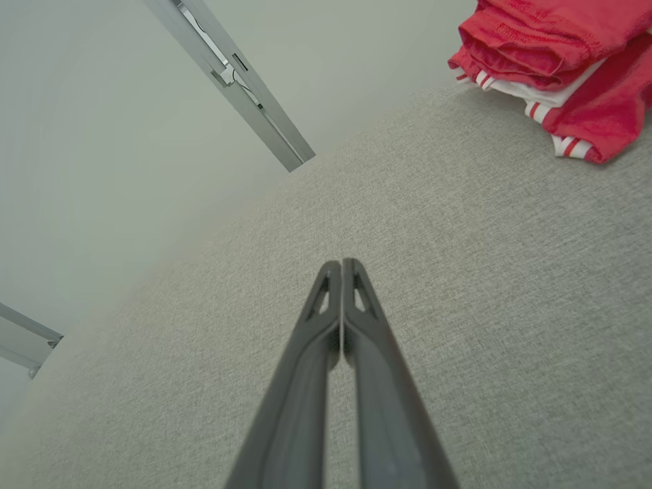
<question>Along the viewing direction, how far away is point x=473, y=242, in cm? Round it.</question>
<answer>About 19 cm.</answer>
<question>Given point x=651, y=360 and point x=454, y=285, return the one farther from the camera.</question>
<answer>point x=454, y=285</answer>
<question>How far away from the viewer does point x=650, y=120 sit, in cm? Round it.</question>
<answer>Looks like 18 cm.</answer>
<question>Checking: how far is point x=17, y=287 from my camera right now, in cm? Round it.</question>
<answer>95 cm.</answer>
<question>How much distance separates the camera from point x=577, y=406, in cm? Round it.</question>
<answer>Depth: 12 cm.</answer>
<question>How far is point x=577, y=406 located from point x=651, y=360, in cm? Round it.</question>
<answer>Looks like 3 cm.</answer>
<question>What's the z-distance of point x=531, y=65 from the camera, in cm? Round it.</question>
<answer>19 cm or so.</answer>
